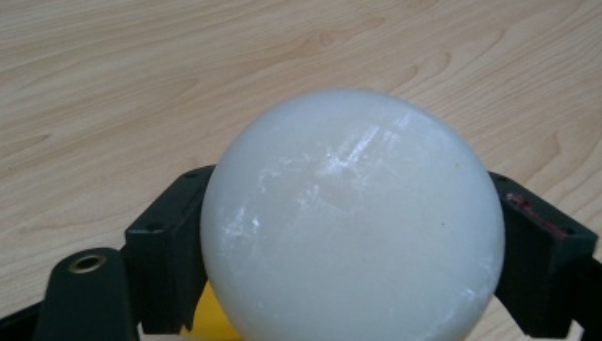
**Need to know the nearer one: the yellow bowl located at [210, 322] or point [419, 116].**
Point [419, 116]

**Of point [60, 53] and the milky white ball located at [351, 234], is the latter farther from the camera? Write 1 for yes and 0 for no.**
0

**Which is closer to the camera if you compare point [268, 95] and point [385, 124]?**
Point [385, 124]

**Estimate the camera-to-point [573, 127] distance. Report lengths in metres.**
0.24 meters

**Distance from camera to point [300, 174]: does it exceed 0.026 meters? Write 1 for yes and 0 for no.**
1

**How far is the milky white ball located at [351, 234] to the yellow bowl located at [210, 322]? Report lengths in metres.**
0.08 meters

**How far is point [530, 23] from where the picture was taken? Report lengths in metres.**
0.30 meters

